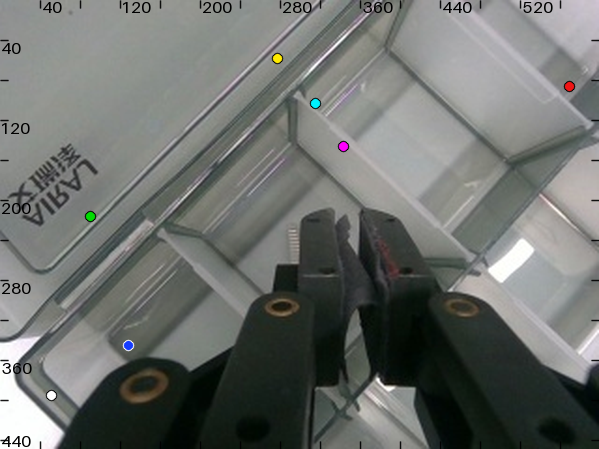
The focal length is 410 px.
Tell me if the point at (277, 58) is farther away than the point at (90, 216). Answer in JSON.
{"answer": true}
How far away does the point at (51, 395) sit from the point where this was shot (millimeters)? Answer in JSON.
{"answer_mm": 100}
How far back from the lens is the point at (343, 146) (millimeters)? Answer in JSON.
{"answer_mm": 108}
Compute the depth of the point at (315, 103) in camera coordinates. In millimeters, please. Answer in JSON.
{"answer_mm": 144}
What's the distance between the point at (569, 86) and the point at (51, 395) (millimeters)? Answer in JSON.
{"answer_mm": 193}
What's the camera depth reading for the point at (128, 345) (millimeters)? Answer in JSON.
{"answer_mm": 137}
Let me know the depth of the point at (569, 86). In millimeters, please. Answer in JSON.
{"answer_mm": 148}
